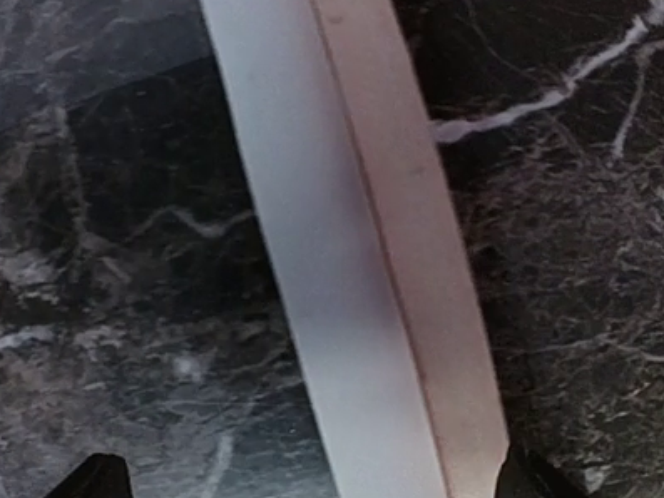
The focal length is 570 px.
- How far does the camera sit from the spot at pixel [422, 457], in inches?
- 5.4in
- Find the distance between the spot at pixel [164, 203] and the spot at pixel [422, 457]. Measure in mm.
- 90mm
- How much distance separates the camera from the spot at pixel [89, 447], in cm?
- 14.3cm
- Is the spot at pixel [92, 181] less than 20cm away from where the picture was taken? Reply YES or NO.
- YES
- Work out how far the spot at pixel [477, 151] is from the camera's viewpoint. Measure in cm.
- 13.2cm
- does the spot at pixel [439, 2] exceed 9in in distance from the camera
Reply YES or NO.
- NO
